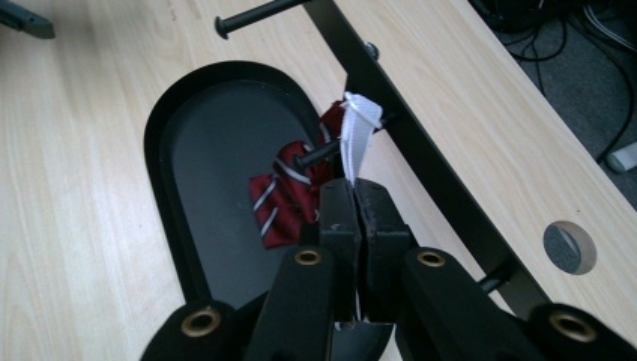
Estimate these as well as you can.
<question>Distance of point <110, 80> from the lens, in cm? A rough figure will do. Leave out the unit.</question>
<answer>34</answer>
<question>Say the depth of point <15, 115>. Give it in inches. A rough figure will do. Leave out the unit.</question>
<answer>12</answer>
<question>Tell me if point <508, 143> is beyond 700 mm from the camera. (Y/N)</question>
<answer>N</answer>
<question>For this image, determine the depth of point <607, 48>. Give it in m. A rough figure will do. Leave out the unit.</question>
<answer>1.26</answer>
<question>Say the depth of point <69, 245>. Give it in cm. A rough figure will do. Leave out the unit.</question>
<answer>28</answer>
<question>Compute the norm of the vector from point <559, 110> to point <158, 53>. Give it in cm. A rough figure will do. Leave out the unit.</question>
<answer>132</answer>
